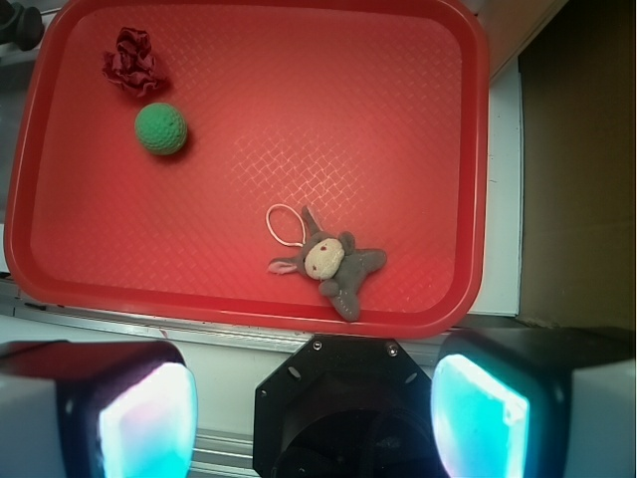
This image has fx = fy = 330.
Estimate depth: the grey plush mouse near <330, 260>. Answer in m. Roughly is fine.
Maybe 0.24m.
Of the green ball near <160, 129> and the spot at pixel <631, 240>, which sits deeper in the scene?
The green ball near <160, 129>.
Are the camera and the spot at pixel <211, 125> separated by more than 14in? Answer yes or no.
No
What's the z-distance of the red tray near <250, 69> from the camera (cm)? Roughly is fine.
29cm.
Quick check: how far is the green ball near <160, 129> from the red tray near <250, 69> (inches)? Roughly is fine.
It's about 4in.
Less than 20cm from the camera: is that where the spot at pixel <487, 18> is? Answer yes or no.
No
